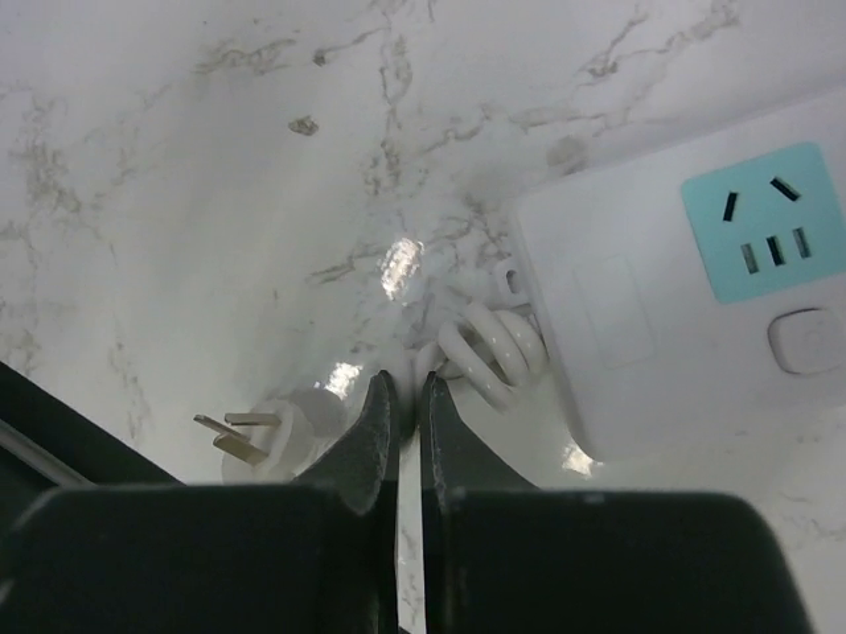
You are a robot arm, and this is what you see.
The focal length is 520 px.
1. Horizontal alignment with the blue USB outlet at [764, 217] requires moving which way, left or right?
right
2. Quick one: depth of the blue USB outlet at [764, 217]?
around 12.8 cm
